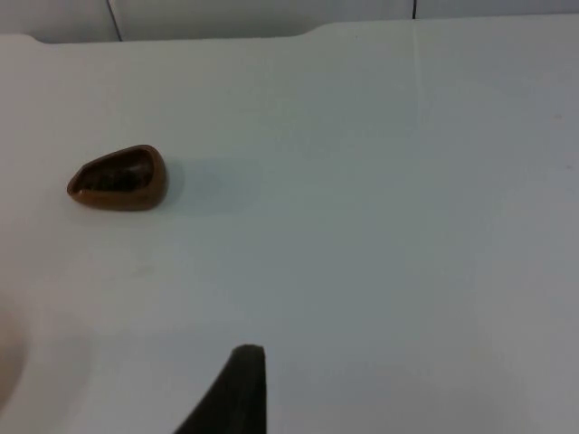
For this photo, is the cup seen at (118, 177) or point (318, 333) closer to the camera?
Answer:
point (318, 333)
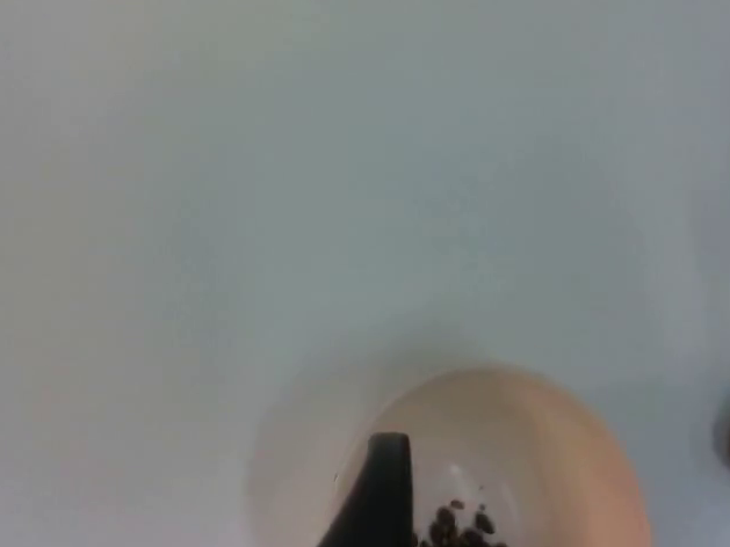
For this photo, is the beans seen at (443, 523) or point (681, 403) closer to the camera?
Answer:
beans seen at (443, 523)
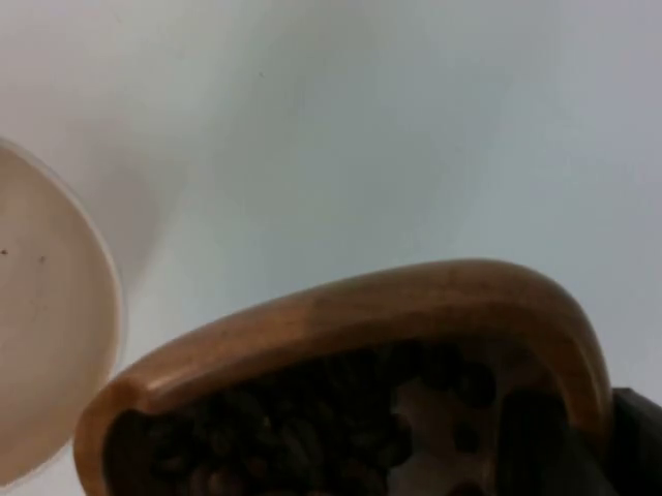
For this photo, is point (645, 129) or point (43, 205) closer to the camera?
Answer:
point (43, 205)
